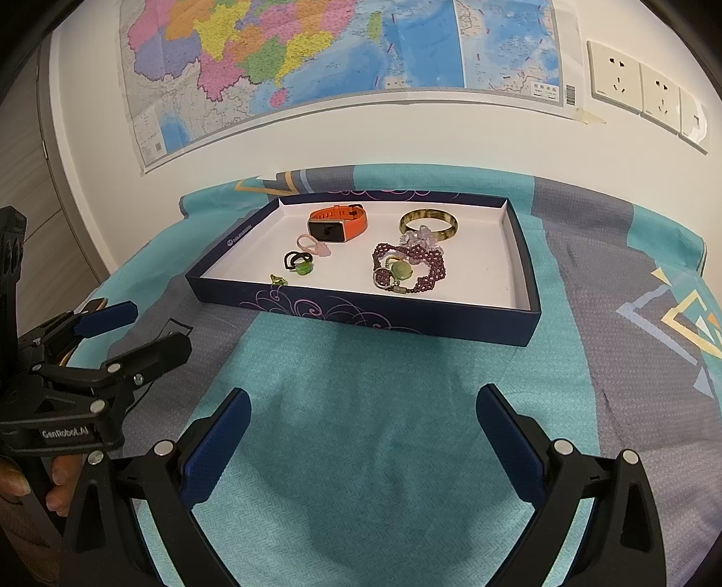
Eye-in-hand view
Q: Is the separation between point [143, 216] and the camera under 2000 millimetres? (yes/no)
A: Yes
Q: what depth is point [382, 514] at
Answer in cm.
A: 9.8 centimetres
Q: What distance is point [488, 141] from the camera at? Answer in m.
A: 0.302 metres
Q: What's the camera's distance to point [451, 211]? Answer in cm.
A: 29.5 centimetres
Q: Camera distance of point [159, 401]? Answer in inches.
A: 6.3 inches
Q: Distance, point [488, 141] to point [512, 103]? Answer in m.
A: 0.067 metres
